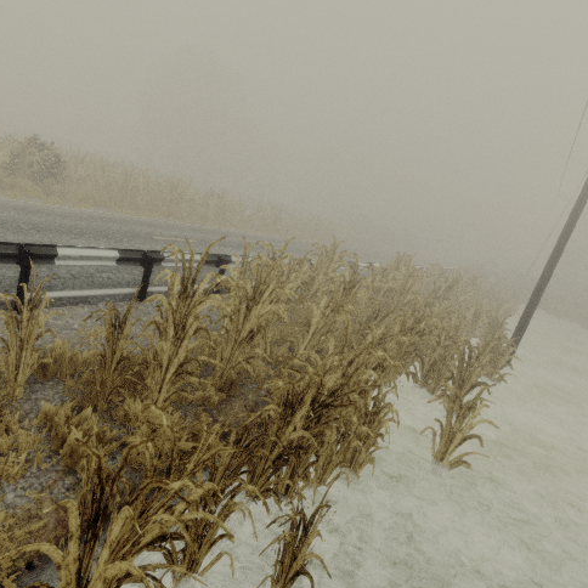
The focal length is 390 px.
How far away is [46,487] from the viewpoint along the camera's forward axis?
124 inches

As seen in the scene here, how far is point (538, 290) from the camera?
11720 mm

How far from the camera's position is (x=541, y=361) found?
1688 cm

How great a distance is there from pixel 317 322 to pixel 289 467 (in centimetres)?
325

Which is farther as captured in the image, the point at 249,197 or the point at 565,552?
the point at 249,197

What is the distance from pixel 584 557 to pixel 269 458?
15.4ft

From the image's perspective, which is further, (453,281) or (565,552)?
(453,281)

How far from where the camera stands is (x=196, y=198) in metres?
23.1

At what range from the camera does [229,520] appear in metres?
3.89

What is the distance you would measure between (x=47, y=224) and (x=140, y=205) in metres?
9.26

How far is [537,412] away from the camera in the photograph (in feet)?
32.7

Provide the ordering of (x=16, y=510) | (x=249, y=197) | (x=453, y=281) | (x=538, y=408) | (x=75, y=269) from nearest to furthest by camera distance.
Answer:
(x=16, y=510), (x=75, y=269), (x=538, y=408), (x=453, y=281), (x=249, y=197)

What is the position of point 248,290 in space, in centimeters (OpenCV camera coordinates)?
(-57, -5, 489)

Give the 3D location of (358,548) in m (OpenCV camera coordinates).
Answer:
(0.67, 2.62, 4.12)

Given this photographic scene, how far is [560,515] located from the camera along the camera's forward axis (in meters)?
5.87

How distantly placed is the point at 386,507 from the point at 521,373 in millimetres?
10944

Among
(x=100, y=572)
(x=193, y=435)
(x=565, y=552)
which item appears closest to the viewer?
(x=100, y=572)

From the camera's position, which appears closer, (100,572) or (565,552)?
(100,572)

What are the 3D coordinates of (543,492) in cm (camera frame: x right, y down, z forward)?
(401, 317, 633)
